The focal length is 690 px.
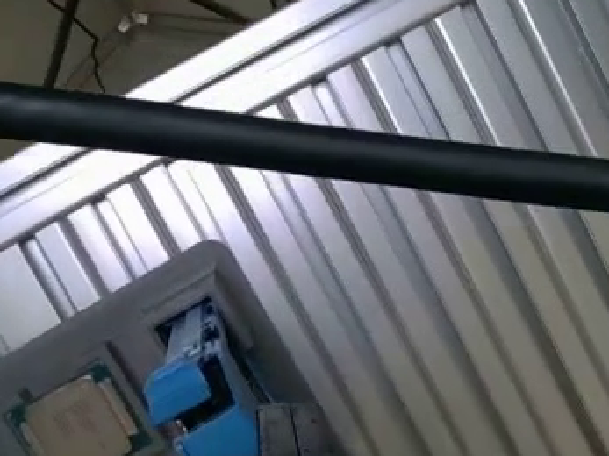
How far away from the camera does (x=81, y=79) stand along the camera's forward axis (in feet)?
3.601

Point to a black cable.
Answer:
[204,134]

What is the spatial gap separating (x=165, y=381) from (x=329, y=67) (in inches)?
8.04

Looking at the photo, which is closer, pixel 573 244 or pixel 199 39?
pixel 573 244

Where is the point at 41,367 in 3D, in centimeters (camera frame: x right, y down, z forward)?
(-12.5, 6.7, 31.7)

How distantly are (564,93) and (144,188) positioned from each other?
0.209 metres

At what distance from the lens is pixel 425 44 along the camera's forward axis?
341 millimetres

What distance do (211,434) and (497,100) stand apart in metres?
0.237

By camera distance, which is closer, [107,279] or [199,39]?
[107,279]

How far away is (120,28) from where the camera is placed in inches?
43.28

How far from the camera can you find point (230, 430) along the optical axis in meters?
0.174

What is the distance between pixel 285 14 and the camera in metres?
0.331

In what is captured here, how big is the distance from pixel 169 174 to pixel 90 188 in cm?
3.8

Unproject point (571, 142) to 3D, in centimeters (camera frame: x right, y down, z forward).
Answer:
(12.9, -4.1, 35.1)

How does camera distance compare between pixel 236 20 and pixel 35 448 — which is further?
pixel 236 20

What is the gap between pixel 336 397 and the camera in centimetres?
34.3

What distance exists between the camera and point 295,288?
0.338 meters

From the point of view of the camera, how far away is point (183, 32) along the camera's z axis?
1109mm
